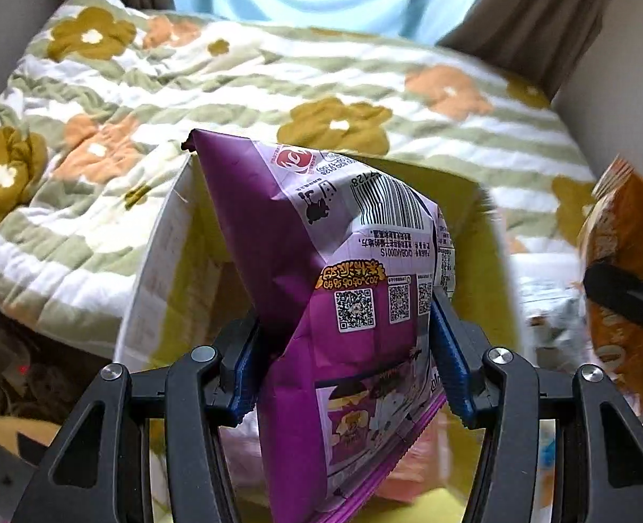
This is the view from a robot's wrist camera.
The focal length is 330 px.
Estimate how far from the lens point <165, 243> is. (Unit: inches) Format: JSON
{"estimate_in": 8.5}
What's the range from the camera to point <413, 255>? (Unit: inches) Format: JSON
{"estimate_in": 4.0}
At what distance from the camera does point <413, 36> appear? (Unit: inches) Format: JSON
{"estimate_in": 40.7}
